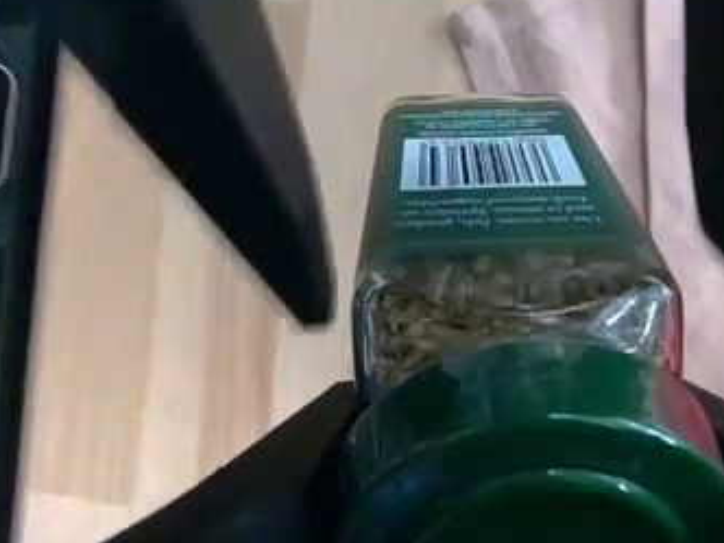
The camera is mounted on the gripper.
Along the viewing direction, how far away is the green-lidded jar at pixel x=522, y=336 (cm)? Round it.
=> 8
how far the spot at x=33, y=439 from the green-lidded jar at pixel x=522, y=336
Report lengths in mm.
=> 245
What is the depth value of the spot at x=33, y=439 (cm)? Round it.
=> 27
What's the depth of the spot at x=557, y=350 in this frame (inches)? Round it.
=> 3
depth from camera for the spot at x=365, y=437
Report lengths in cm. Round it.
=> 7
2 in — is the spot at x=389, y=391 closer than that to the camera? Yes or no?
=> No.
